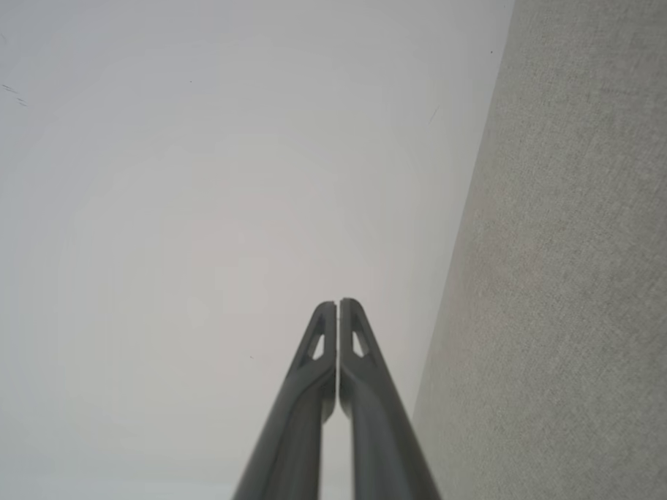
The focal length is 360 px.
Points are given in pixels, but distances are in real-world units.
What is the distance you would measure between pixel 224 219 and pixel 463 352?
350 millimetres

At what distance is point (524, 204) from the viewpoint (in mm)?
241

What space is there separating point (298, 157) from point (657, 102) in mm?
377

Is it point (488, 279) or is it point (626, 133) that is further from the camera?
point (488, 279)

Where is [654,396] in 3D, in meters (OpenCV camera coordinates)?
(0.133, 0.061, 0.142)

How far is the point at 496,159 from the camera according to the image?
287 millimetres

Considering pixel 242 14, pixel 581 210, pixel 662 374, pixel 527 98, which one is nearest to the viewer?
pixel 662 374

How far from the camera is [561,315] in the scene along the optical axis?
19.8 cm

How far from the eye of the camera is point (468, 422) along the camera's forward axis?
300 millimetres

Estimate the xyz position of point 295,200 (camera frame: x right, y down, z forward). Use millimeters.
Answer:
(-51, -67, 495)

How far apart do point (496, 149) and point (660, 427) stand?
0.704ft

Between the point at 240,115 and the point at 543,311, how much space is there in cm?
40.3

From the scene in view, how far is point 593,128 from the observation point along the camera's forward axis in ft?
0.609

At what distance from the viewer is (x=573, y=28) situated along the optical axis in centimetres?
20.7

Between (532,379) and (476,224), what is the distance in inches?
5.59

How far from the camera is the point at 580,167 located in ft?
0.630

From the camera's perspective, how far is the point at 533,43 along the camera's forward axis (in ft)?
0.814

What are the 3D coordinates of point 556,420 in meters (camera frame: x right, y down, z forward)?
(0.126, 0.096, 0.195)

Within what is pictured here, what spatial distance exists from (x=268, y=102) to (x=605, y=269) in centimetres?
40.6

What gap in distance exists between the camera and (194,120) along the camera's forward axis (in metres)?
0.461

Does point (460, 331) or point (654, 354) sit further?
point (460, 331)

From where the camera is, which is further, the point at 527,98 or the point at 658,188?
the point at 527,98

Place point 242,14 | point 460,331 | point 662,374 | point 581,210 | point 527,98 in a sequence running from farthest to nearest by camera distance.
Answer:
point 242,14 → point 460,331 → point 527,98 → point 581,210 → point 662,374
